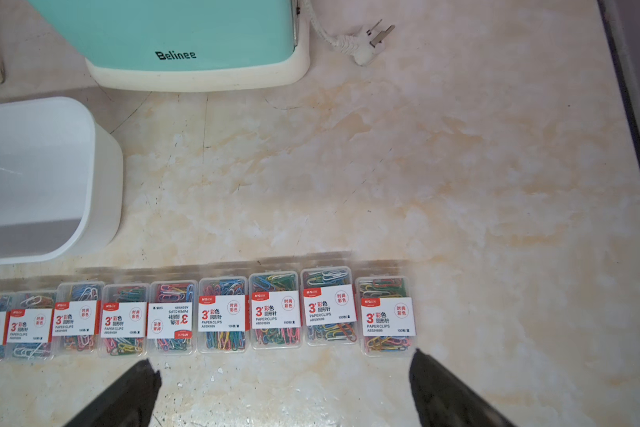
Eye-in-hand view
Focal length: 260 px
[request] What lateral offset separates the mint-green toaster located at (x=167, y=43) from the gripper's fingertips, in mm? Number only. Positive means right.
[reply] -122
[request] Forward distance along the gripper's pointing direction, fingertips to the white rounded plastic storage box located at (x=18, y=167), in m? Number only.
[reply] 0.275
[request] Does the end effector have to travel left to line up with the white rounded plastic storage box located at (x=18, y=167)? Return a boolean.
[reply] True
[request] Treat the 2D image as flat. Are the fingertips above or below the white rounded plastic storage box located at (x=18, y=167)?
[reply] Below
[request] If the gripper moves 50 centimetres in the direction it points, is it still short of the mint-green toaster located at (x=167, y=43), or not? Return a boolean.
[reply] False
